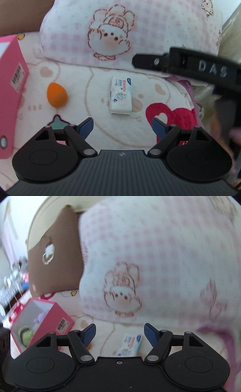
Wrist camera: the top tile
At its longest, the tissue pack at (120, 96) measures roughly three inches.
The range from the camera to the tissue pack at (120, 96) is nine inches.
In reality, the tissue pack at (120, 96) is two inches wide.
